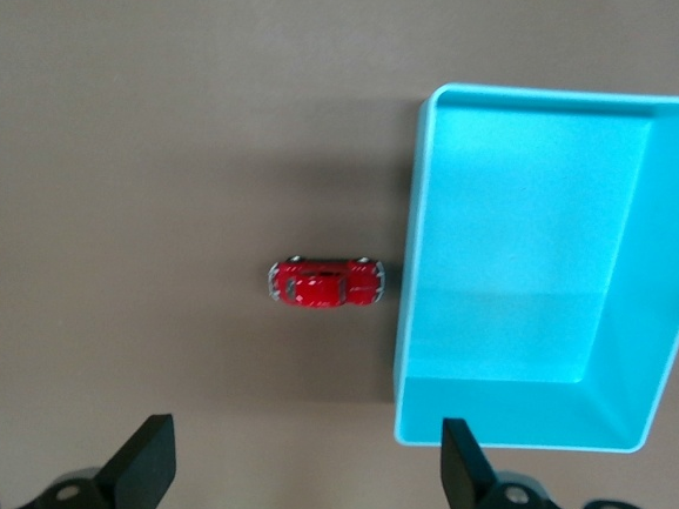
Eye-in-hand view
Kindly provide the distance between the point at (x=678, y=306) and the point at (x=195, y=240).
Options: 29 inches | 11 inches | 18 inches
18 inches
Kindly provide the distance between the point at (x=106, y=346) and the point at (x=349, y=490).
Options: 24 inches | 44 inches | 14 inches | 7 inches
14 inches
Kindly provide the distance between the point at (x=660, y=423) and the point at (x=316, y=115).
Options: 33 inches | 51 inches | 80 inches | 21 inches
21 inches
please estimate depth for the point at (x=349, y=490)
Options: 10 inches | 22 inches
22 inches
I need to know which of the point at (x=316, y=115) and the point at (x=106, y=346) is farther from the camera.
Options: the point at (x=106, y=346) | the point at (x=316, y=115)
the point at (x=106, y=346)
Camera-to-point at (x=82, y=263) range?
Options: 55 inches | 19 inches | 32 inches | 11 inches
19 inches
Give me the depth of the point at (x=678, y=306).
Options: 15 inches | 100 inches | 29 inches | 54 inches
15 inches
